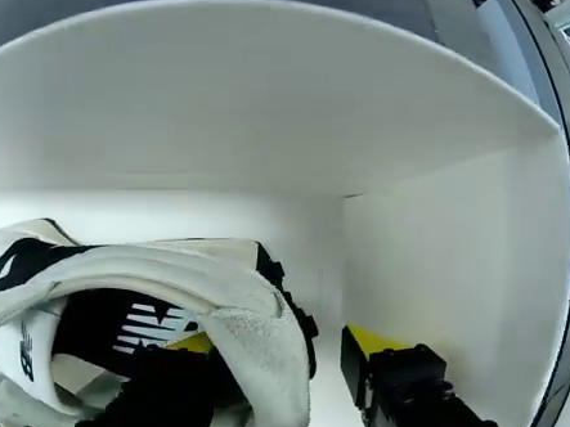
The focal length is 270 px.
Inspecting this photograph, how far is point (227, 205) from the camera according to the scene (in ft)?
0.535

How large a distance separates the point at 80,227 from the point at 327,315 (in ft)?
0.586

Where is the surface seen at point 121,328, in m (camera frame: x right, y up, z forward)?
(-0.083, -0.057, 0.110)

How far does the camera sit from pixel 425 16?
21.6 cm

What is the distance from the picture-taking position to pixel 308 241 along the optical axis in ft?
0.560

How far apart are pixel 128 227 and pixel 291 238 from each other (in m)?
0.106

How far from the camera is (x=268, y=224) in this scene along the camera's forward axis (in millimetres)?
167

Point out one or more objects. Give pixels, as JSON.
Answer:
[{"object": "shoe", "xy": [228, 296]}]

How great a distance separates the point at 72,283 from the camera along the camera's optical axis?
0.071 meters

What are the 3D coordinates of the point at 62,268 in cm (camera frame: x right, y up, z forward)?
(-8.1, -1.9, 7.3)

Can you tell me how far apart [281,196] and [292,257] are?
3.9 cm

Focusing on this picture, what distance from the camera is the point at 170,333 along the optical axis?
112 millimetres

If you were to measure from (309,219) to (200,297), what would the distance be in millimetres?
107

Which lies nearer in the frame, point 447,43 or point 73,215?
point 73,215

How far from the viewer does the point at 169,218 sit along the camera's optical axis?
15.7 cm

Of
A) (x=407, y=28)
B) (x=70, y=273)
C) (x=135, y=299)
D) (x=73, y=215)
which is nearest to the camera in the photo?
(x=70, y=273)

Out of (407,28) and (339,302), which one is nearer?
(339,302)

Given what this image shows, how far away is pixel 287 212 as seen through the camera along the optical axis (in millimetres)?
170
